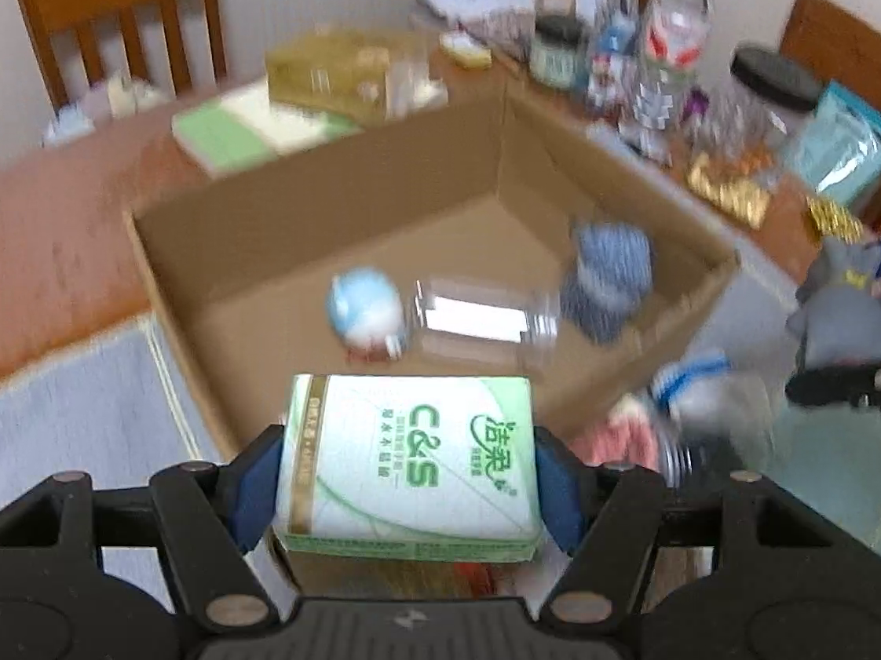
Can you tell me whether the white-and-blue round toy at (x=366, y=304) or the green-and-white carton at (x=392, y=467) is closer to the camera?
green-and-white carton
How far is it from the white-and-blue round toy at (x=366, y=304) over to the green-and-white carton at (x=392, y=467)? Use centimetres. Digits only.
22.8
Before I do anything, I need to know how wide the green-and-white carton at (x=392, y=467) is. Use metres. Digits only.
0.057
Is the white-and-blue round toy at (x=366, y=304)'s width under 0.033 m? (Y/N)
N.
